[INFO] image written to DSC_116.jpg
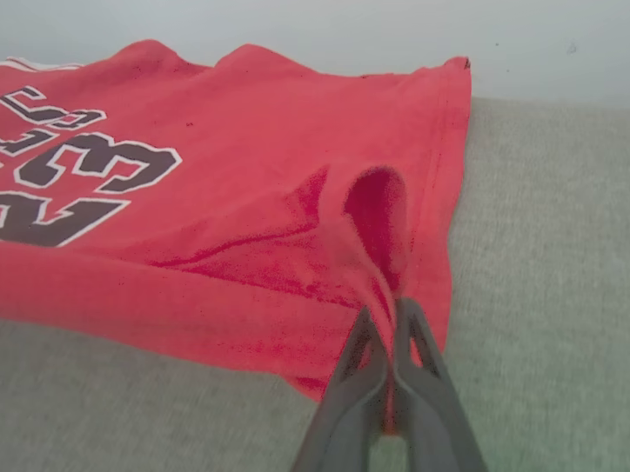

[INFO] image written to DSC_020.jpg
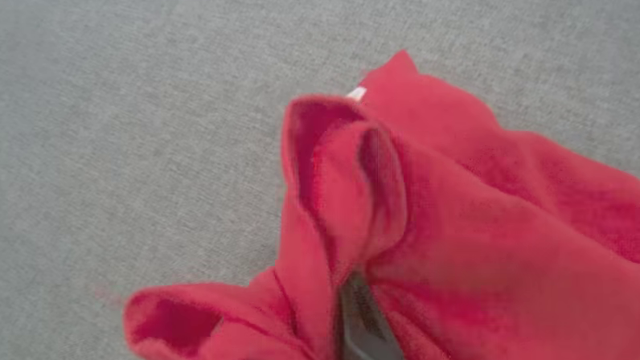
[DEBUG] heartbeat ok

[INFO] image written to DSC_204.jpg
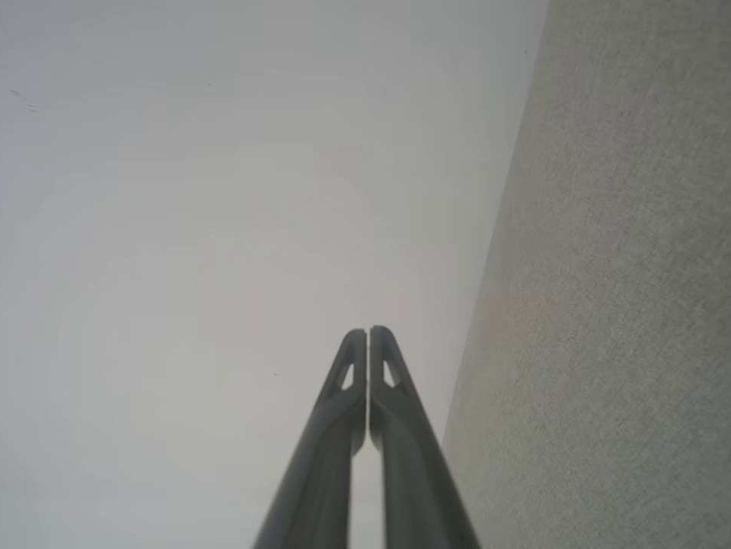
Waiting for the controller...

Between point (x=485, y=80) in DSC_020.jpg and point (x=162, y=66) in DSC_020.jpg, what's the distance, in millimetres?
approximately 136 mm

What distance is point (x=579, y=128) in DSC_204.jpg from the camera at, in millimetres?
approximately 244 mm

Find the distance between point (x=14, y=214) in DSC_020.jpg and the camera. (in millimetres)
approximately 167 mm

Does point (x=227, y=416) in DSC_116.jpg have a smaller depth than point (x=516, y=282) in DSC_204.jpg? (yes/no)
yes

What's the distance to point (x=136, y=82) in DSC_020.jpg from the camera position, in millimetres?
approximately 180 mm

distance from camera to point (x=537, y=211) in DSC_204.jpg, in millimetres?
approximately 300 mm

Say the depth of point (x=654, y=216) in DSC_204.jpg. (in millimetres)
approximately 176 mm

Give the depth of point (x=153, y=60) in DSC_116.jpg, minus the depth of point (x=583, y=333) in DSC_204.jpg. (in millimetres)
108 mm

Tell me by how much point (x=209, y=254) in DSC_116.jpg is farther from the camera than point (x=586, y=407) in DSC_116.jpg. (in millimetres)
approximately 39 mm

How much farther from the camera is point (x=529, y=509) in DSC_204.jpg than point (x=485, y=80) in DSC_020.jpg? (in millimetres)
138 mm

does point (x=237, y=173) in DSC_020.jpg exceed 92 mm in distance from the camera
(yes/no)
yes

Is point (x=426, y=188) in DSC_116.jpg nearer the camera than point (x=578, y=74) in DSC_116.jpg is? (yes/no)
yes

